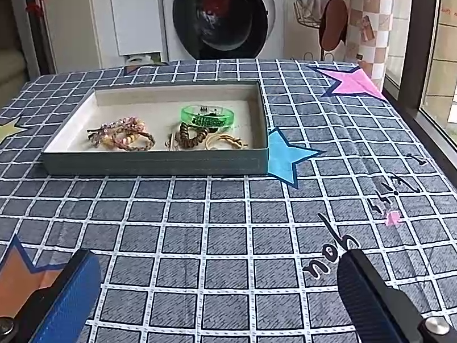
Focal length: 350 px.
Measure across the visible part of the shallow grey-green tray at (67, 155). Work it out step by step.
Physical size ≈ 30.1 cm
Edges: (60, 128), (266, 127)
Size in pixels = √((266 - 60)² + (128 - 127)²) = 206 px
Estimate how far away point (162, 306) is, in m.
0.269
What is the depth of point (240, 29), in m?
1.485
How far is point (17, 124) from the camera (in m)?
0.566
